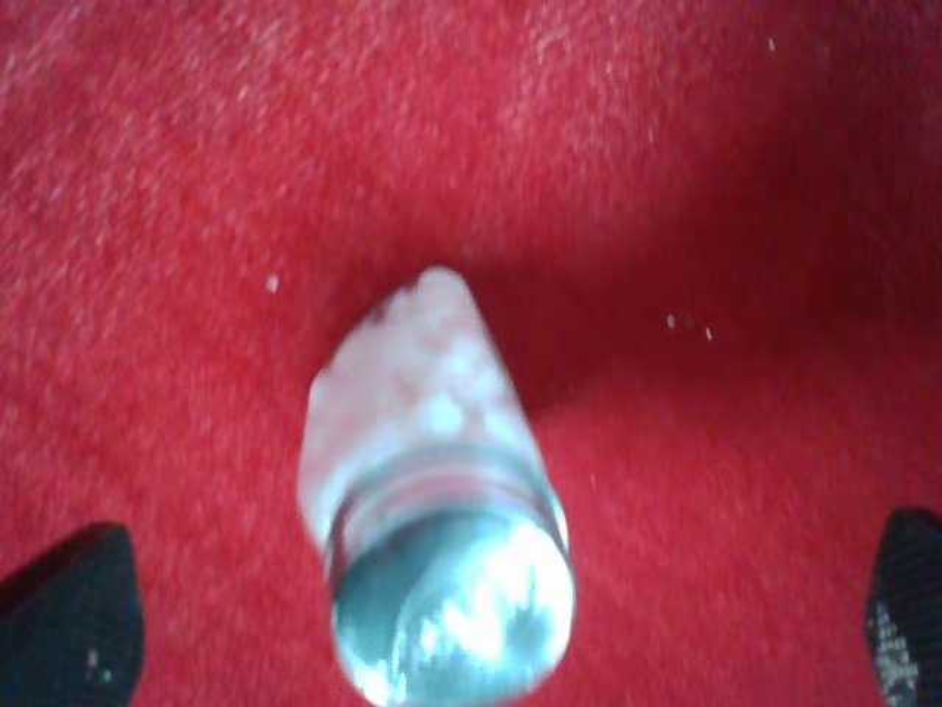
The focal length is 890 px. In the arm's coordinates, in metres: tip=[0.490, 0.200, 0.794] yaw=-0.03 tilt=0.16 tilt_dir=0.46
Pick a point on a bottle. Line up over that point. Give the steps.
Bottle: pixel (434, 486)
Spot straight below the gripper: (504, 576)
Offset right in the picture ~ -0.009 m
Offset up in the picture ~ 0.015 m
Picture right, in the arm's axes = (cos(yaw), sin(yaw)) = (cos(-0.03), sin(-0.03)) = (1.000, -0.030)
Picture up, in the arm's axes = (-sin(yaw), cos(yaw)) = (0.030, 1.000)
Move = offset right * picture right + offset up * picture up = -0.009 * (1.000, -0.030) + 0.015 * (0.030, 1.000) = (-0.009, 0.015) m
Goal = tip + move = (0.490, 0.200) + (-0.009, 0.015) = (0.481, 0.215) m
Length of the move = sqrt((-0.009)**2 + 0.015**2) = 0.017 m
Lined up before moving (within 0.02 m)? 0.017 < 0.02, so yes
